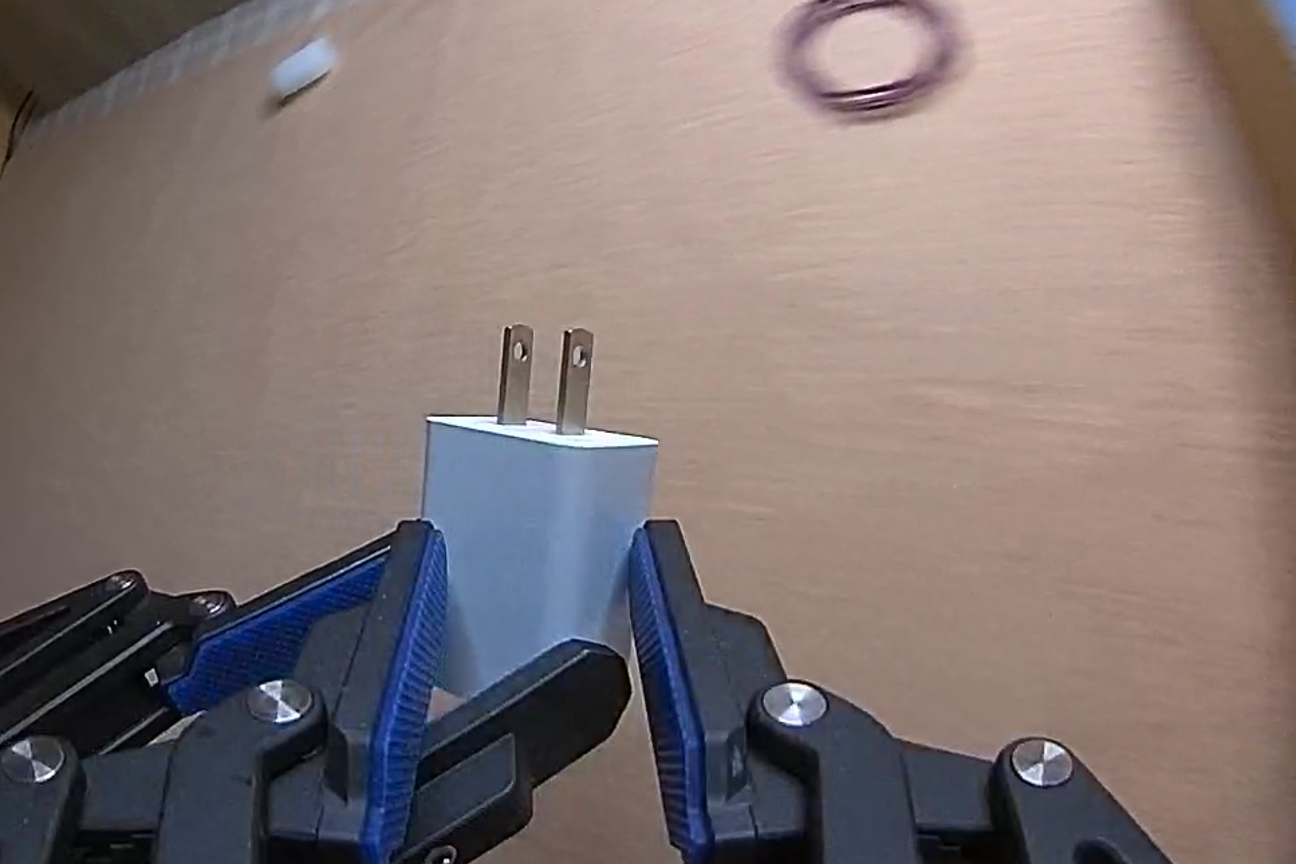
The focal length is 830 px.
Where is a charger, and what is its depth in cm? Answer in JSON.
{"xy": [540, 507], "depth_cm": 12.2}
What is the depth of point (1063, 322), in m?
0.163
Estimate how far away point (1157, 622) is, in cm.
12.8
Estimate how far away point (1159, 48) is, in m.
0.167
